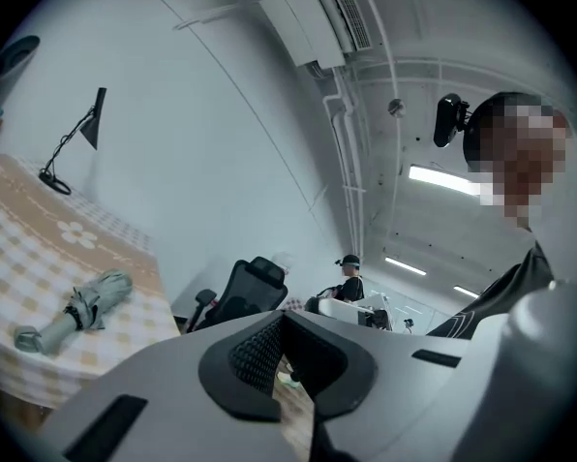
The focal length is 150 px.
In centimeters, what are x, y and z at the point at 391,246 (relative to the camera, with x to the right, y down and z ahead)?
(259.1, 37.5, 324.6)

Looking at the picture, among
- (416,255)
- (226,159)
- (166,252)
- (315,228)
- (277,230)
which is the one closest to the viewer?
(166,252)

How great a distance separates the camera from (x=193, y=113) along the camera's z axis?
67.5cm

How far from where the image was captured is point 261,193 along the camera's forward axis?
131.3cm

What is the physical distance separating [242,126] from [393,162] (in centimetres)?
207.2

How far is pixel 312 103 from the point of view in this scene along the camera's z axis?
135.4 centimetres

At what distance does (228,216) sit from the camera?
1.137 metres

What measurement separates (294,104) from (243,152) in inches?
31.51

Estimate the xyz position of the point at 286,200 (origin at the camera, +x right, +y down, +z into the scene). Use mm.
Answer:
(-25, -339, 1569)

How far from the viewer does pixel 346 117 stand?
1.097 metres

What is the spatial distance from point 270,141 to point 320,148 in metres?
0.797

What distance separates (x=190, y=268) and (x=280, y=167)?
1.221 m

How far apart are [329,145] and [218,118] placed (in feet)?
4.892

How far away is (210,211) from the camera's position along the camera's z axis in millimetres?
1006

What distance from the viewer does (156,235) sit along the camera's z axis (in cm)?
74.9

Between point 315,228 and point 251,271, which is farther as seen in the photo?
point 315,228

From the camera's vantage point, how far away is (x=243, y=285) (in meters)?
0.980

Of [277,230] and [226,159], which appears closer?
[226,159]

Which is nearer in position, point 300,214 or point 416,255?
point 300,214

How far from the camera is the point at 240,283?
3.210 feet

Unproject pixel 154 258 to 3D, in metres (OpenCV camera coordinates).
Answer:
(-0.611, 0.121, 0.512)

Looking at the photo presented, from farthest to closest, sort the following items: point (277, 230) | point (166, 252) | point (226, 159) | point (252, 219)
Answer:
point (277, 230)
point (252, 219)
point (226, 159)
point (166, 252)

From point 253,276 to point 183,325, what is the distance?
86.5cm
